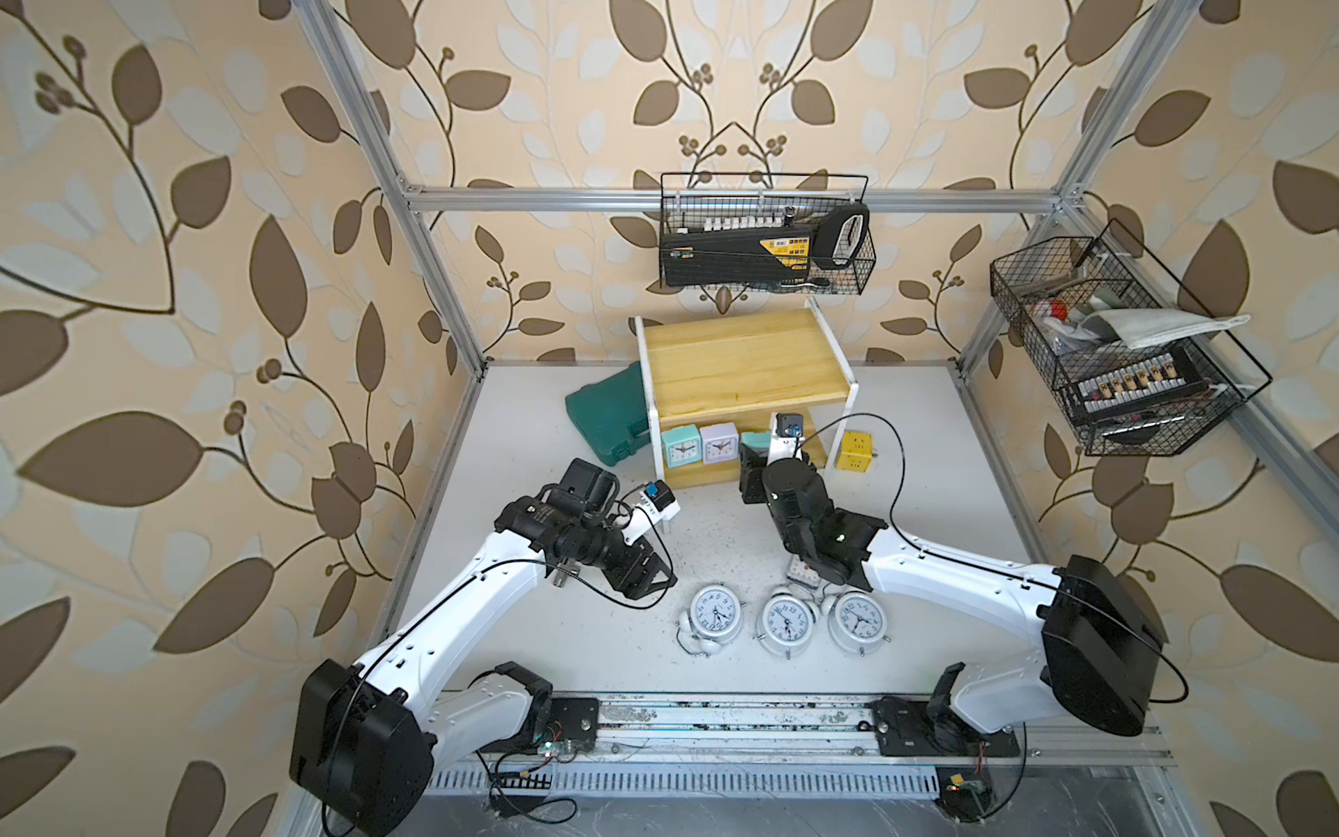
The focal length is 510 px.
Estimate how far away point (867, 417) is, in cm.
67.0
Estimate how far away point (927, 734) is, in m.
0.74
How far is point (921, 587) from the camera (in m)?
0.53
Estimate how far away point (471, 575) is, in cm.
49.8
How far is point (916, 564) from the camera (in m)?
0.54
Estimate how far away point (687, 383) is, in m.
0.75
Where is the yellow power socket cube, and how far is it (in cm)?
(856, 453), 100.2 cm
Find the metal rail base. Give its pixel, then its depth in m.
(777, 745), 0.744 m
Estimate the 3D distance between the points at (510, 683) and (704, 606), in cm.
31.3
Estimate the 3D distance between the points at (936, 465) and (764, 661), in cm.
53.9
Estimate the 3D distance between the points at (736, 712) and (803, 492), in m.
0.41
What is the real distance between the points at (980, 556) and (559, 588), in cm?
65.7
